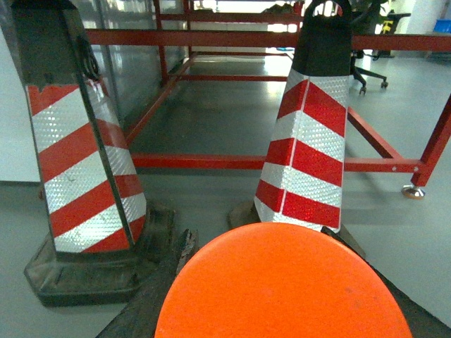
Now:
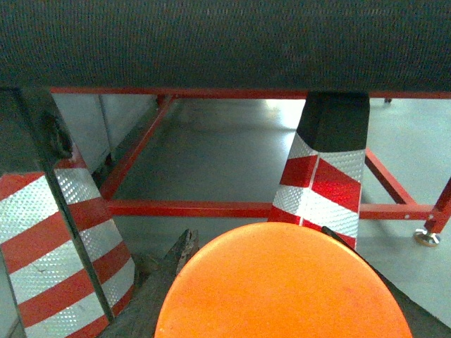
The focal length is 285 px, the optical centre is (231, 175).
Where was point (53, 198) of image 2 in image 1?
[84, 110]
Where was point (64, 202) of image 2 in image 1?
[93, 115]
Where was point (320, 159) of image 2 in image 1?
[310, 83]
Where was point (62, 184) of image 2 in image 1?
[91, 99]
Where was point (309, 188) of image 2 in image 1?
[301, 110]
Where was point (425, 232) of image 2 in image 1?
[412, 186]
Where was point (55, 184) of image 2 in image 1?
[86, 97]
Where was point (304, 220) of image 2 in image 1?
[297, 140]
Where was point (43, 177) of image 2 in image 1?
[77, 89]
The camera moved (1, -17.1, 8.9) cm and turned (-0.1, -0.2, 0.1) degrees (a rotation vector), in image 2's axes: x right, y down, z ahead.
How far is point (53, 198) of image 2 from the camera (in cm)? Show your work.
Same point in image 1: (84, 110)
Lens distortion: small
Corrected for the turn = (84, 110) rotated by (0.1, 0.2, -0.1) degrees = (85, 110)
Shift in y = 110 - 198 = -88 px
Pixels from centre = 110 - 175 = -65 px
Depth = (focal length * move down - pixels from centre * move ahead) / shift = (285 * (-17.1) - (-65) * 8.9) / (-88) = (-4873.5 - (-578.5)) / (-88) = -4295 / (-88) = 48.8 cm
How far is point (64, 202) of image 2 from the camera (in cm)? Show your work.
Same point in image 1: (93, 115)
Lens distortion: small
Corrected for the turn = (93, 115) rotated by (0.1, 0.2, -0.1) degrees = (94, 115)
Shift in y = 115 - 202 = -87 px
Pixels from centre = 115 - 175 = -60 px
Depth = (focal length * move down - pixels from centre * move ahead) / shift = (285 * (-17.1) - (-60) * 8.9) / (-87) = (-4873.5 - (-534)) / (-87) = -4339.5 / (-87) = 49.9 cm
